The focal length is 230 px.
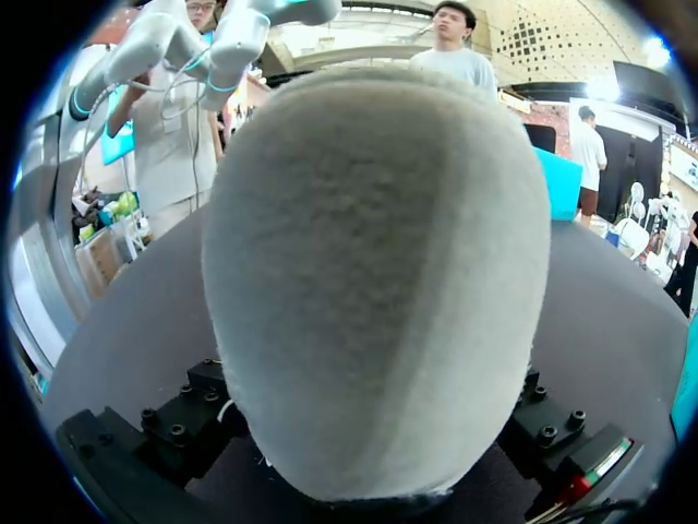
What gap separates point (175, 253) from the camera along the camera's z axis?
0.267 meters

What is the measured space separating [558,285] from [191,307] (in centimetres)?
36.8

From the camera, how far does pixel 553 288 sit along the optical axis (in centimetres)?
17.5

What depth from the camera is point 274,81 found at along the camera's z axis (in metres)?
4.516

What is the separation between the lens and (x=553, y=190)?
1.079ft

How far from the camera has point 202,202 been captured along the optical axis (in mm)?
780

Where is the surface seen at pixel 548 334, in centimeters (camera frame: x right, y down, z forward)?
(14.1, 5.1, 12.9)

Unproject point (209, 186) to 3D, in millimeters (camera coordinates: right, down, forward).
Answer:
(-679, -362, 796)

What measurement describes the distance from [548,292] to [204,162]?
3.743 feet

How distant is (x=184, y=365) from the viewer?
0.114 m

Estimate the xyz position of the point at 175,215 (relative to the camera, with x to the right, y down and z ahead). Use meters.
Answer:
(-0.781, -0.218, 0.690)

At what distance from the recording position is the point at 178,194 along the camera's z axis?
2.201ft

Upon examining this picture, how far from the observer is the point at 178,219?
2.315 feet

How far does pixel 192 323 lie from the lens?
15.0 cm

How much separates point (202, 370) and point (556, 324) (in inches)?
9.04
